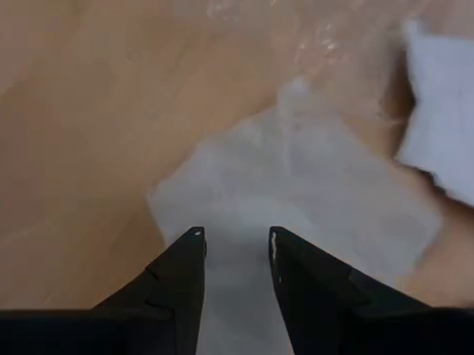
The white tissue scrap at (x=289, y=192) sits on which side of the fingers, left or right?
Right
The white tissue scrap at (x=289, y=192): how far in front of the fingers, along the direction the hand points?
17 mm
